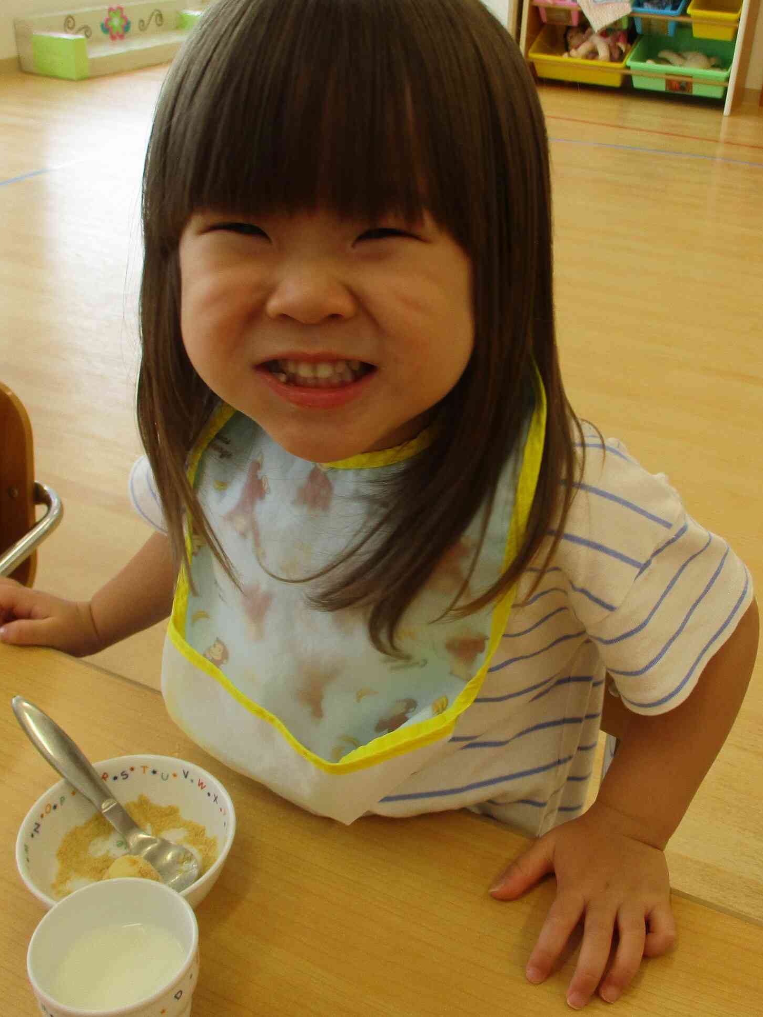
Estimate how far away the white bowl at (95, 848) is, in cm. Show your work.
Edges: (17, 831), (236, 830)
True span across the line of sight ≈ 11.5 cm
Span in pixels = √((236 - 17)² + (831 - 830)²) = 219 px
Focal length ≈ 1090 px
Distance from the camera = focal length × true span / span in pixels = 1090 × 11.5 / 219 = 57.2 cm
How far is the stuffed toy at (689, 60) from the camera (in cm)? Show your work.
Edges: (654, 57), (716, 63)
True span across the line of sight ≈ 30.1 cm
Span in pixels = √((716 - 654)² + (63 - 57)²) = 62 px
Distance from the camera = focal length × true span / span in pixels = 1090 × 30.1 / 62 = 529.2 cm
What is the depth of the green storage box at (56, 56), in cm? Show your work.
Edges: (32, 56), (89, 56)
True span across the line of sight ≈ 27.2 cm
Span in pixels = 89 - 32 = 57 px
Distance from the camera = focal length × true span / span in pixels = 1090 × 27.2 / 57 = 520.1 cm
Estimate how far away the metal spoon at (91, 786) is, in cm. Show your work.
Edges: (11, 705), (196, 880)
True span across the line of sight ≈ 13.4 cm
Span in pixels = √((196 - 11)² + (880 - 705)²) = 255 px
Distance from the camera = focal length × true span / span in pixels = 1090 × 13.4 / 255 = 57.3 cm
